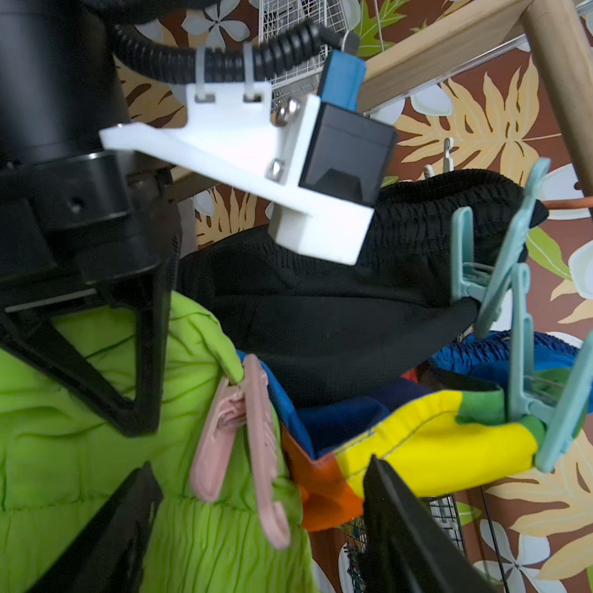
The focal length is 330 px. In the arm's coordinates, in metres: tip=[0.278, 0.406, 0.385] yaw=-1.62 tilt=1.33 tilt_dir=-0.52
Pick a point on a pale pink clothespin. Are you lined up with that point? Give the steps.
Pale pink clothespin: pixel (264, 441)
Where the gripper would land if it went straight down: (204, 490)
Error right in the image ≈ 0.002 m
Error up in the image ≈ 0.012 m
Image right, in the arm's axes = (cos(yaw), sin(yaw)) = (cos(-1.62), sin(-1.62)) = (-0.049, -0.999)
Image up, in the arm's axes = (-sin(yaw), cos(yaw)) = (0.999, -0.049)
Move = error right × image right + error up × image up = 0.002 × (-0.049, -0.999) + 0.012 × (0.999, -0.049) = (0.012, -0.003) m
New position = tip + move = (0.278, 0.406) + (0.012, -0.003) = (0.290, 0.403) m
Distance to move = √(0.012² + (-0.003)²) = 0.012 m
Lined up (within 0.02 m)? 0.012 < 0.02, so yes
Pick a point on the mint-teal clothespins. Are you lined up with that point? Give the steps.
Mint-teal clothespins: pixel (511, 245)
Where the gripper would land if it went straight down: (204, 490)
Error right in the image ≈ 0.053 m
Error up in the image ≈ 0.087 m
Image right, in the arm's axes = (cos(yaw), sin(yaw)) = (cos(-1.62), sin(-1.62)) = (-0.049, -0.999)
Image up, in the arm's axes = (-sin(yaw), cos(yaw)) = (0.999, -0.049)
Move = error right × image right + error up × image up = 0.053 × (-0.049, -0.999) + 0.087 × (0.999, -0.049) = (0.084, -0.057) m
New position = tip + move = (0.278, 0.406) + (0.084, -0.057) = (0.362, 0.349) m
Distance to move = √(0.084² + (-0.057)²) = 0.102 m
Lined up (within 0.02 m)? 0.102 ≥ 0.02, so no
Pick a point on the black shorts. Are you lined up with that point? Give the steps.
Black shorts: pixel (318, 307)
Where the gripper would land if it went straight down: (204, 490)
Error right in the image ≈ 0.080 m
Error up in the image ≈ 0.099 m
Image right, in the arm's axes = (cos(yaw), sin(yaw)) = (cos(-1.62), sin(-1.62)) = (-0.049, -0.999)
Image up, in the arm's axes = (-sin(yaw), cos(yaw)) = (0.999, -0.049)
Move = error right × image right + error up × image up = 0.080 × (-0.049, -0.999) + 0.099 × (0.999, -0.049) = (0.095, -0.085) m
New position = tip + move = (0.278, 0.406) + (0.095, -0.085) = (0.373, 0.321) m
Distance to move = √(0.095² + (-0.085)²) = 0.127 m
Lined up (within 0.02 m)? 0.127 ≥ 0.02, so no
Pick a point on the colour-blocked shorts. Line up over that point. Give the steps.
Colour-blocked shorts: pixel (437, 436)
Where the gripper would land if it went straight down: (204, 490)
Error right in the image ≈ 0.057 m
Error up in the image ≈ 0.019 m
Image right, in the arm's axes = (cos(yaw), sin(yaw)) = (cos(-1.62), sin(-1.62)) = (-0.049, -0.999)
Image up, in the arm's axes = (-sin(yaw), cos(yaw)) = (0.999, -0.049)
Move = error right × image right + error up × image up = 0.057 × (-0.049, -0.999) + 0.019 × (0.999, -0.049) = (0.016, -0.058) m
New position = tip + move = (0.278, 0.406) + (0.016, -0.058) = (0.294, 0.348) m
Distance to move = √(0.016² + (-0.058)²) = 0.060 m
Lined up before the move (within 0.02 m)? 0.060 ≥ 0.02, so no
